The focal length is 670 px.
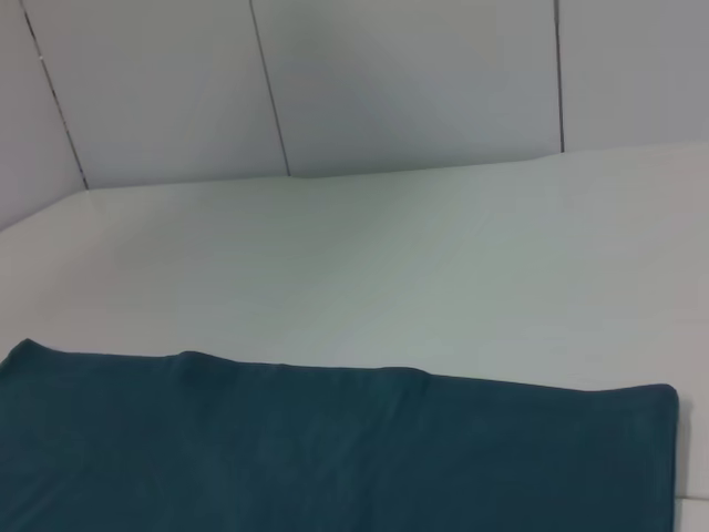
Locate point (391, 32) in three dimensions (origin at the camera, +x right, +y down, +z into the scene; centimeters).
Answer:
(3.9, -30.1, 86.1)

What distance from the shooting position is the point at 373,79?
2.940ft

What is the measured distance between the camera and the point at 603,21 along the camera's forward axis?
77.3cm

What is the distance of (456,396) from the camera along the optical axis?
43.5 cm

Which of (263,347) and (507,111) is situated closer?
(263,347)

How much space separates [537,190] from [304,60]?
37.3 centimetres

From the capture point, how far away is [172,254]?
0.792 metres

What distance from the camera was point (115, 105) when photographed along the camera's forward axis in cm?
107.0

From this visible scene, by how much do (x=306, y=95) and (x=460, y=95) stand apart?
0.218 m

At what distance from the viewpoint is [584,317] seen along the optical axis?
497 millimetres

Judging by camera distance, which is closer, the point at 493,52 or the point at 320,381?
the point at 320,381

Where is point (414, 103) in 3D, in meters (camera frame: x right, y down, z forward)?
(0.072, -0.219, 0.890)

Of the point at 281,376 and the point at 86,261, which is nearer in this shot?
the point at 281,376

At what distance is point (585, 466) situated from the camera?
35.8cm

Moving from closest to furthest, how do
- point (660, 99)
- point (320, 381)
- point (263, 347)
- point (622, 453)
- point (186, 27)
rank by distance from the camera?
point (622, 453), point (320, 381), point (263, 347), point (660, 99), point (186, 27)

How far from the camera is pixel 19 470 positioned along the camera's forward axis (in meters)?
0.448

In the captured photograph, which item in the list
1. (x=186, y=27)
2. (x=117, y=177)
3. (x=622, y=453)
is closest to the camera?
(x=622, y=453)

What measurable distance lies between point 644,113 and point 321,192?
41.2 cm

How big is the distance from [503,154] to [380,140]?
170 millimetres

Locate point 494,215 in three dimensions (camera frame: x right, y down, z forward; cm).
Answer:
(14.3, -5.7, 71.7)

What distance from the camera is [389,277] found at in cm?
62.3

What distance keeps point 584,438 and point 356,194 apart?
55.0cm

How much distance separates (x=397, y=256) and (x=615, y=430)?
12.64 inches
